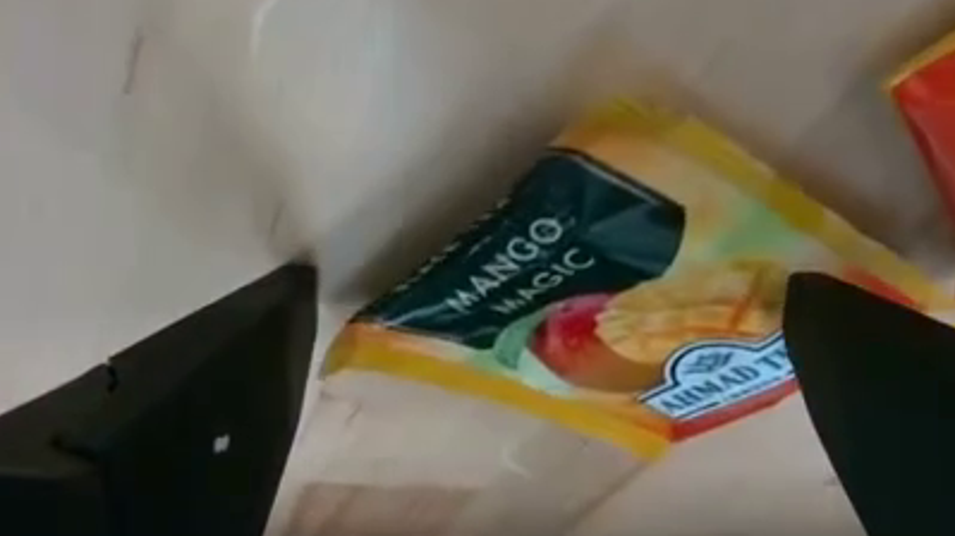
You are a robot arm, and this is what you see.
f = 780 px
Query: For this image, determine the depth of the tea sachet at [587, 305]. (Unit: m)
Result: Roughly 0.114 meters from the viewpoint.
Query: How far left or right should I steer the arm to line up with the tea sachet at [587, 305] in m?
Result: Approximately 0.005 meters to the right.
